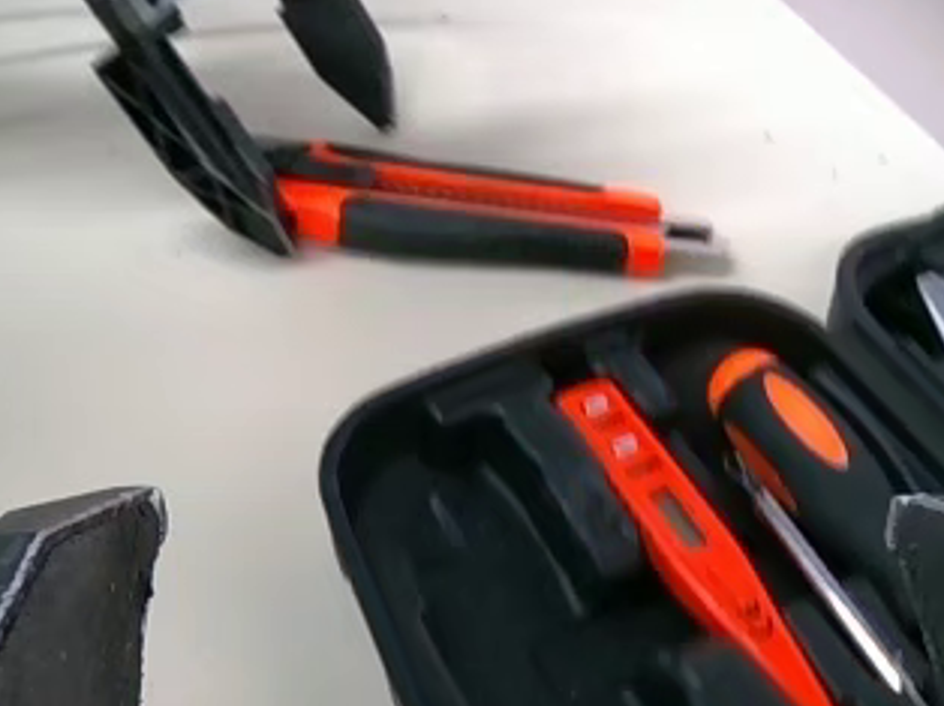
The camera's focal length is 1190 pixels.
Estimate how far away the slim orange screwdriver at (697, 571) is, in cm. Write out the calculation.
Actual size ≈ 2.0 cm
Opposite edges: (668, 593), (739, 541)
Size in pixels = √((739 − 668)² + (593 − 541)²) = 88 px
Distance = focal length × actual size ÷ size in pixels = 1190 × 2.0 ÷ 88 = 27.0 cm
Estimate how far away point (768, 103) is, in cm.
40.8
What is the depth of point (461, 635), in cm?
25.5
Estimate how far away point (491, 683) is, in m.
0.248
